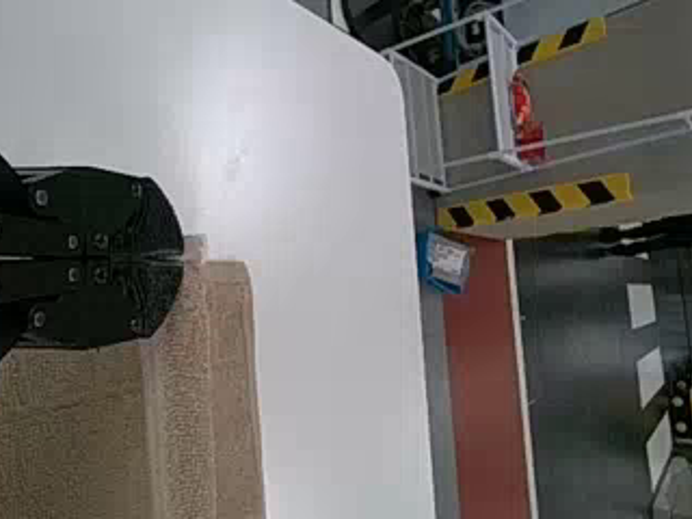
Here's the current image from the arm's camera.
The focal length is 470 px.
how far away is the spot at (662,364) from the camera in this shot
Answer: ~6.94 m.
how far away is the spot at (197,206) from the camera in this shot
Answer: ~0.32 m.
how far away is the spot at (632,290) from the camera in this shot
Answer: ~5.83 m.
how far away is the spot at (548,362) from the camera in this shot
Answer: ~3.25 m.
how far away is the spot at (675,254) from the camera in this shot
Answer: ~9.76 m.
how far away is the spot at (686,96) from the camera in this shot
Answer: ~1.59 m.
